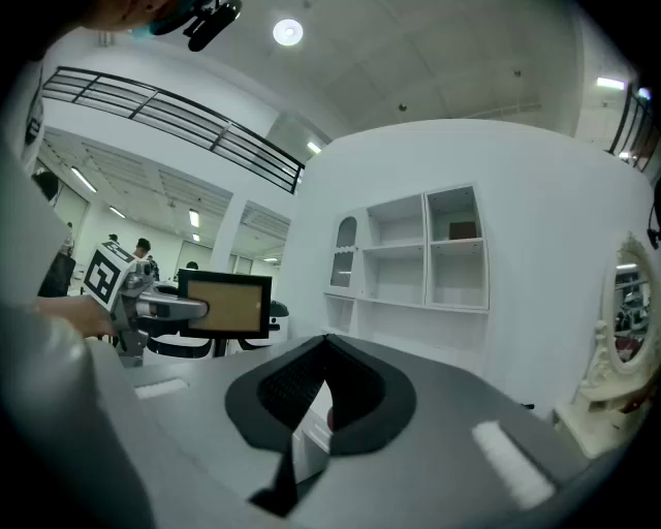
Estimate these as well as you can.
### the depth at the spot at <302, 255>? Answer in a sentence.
Seen from the camera, the spot at <302, 255> lies at a depth of 1.97 m.

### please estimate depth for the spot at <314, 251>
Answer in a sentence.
Along the camera's viewing axis, the spot at <314, 251> is 1.79 m out.

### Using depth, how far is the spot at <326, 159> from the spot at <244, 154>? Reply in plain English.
Straight-line distance, the spot at <326, 159> to the spot at <244, 154>: 1.40 m.

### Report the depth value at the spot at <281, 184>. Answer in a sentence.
In this image, the depth of the spot at <281, 184> is roughly 2.72 m.

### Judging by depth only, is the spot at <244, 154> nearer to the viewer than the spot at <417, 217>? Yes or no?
no

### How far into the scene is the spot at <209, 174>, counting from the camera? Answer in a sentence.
From where the picture was taken, the spot at <209, 174> is about 1.67 m away.

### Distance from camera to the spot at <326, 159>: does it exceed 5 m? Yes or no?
no

